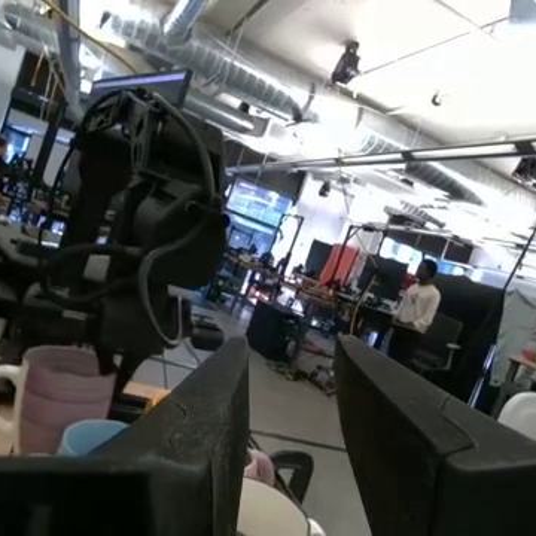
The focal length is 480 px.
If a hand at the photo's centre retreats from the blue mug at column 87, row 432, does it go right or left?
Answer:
Right.
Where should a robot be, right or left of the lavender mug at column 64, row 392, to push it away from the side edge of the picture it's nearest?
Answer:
Left.
